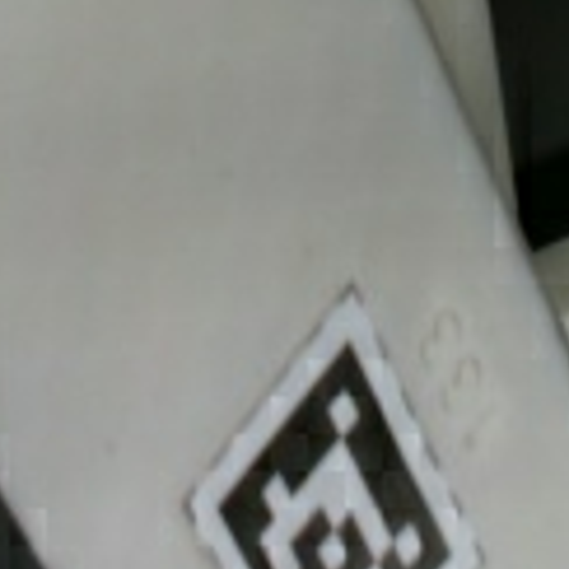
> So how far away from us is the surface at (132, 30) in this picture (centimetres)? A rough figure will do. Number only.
8
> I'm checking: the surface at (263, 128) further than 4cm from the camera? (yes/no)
yes
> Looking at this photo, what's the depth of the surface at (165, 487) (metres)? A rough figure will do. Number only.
0.09
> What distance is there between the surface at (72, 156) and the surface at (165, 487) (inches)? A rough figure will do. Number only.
1
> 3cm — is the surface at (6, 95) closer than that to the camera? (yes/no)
no
